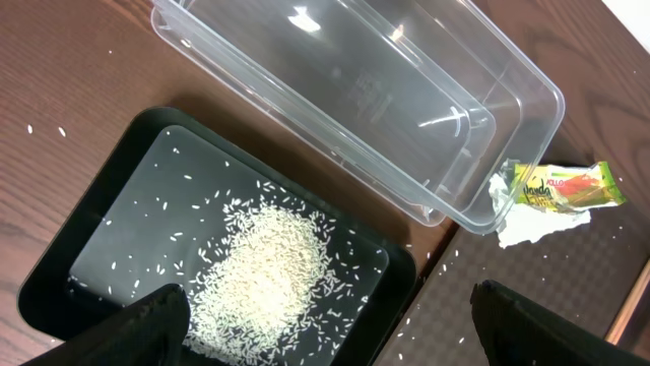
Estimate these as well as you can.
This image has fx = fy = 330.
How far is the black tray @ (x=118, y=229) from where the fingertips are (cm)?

25.0 cm

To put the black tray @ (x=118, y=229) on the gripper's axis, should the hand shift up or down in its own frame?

down

